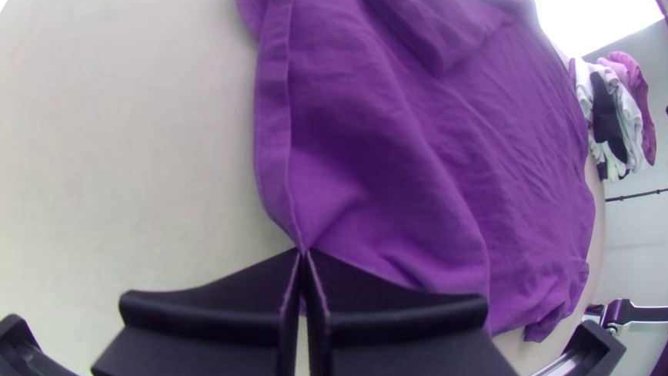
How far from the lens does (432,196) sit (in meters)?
0.14

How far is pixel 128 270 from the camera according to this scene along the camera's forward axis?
0.318 ft

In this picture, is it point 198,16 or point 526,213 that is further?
point 526,213

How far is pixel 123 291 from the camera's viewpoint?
0.308ft

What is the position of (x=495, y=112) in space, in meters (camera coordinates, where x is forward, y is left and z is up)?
(0.199, -0.147, 0.066)

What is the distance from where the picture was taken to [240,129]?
0.13m

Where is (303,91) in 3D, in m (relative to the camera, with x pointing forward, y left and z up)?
(0.125, 0.014, 0.048)

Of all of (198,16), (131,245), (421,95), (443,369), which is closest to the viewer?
(443,369)

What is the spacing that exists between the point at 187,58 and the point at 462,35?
0.21 m

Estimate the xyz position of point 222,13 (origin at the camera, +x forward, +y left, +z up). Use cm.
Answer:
(12.8, 6.6, 10.9)

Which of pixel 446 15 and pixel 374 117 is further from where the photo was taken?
pixel 446 15

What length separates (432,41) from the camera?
0.16 metres

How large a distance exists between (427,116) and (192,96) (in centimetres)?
14.6

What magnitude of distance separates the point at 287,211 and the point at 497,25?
0.33 metres

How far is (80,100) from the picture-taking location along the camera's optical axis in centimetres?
9.1

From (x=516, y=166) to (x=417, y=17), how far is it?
0.15 m

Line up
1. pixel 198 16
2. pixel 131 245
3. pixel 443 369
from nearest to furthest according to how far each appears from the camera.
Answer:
pixel 443 369 → pixel 131 245 → pixel 198 16

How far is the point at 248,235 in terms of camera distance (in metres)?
0.12

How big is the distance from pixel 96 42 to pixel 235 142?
0.12m

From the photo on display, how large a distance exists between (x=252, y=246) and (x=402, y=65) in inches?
5.82

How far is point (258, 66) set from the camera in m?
0.12

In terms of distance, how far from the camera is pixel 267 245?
125 millimetres

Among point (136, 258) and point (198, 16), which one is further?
point (198, 16)
